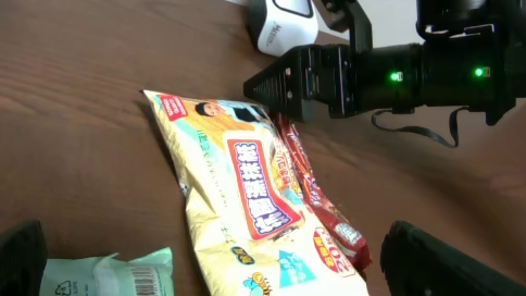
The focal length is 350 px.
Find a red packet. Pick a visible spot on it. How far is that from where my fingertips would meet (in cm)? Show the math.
Where the fingertips would meet: pixel (208, 240), depth ~ 9.5 cm
Red packet: pixel (351, 241), depth ~ 27.7 cm
Ahead = object depth - fingertip depth = 27.7 - 9.5 = 18.2 cm
Right of the fingertips ~ 11.1 cm
Down from the fingertips ~ 6.5 cm
Total distance = sqrt(ahead**2 + right**2 + down**2) = sqrt(18.2**2 + 11.1**2 + 6.5**2) = 22.3 cm
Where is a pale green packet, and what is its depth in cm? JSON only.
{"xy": [97, 283], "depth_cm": 19.2}
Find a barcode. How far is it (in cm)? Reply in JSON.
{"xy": [142, 273], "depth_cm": 20.7}
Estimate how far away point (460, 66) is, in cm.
26.3
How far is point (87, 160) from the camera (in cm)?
27.3
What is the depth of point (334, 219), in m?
0.288
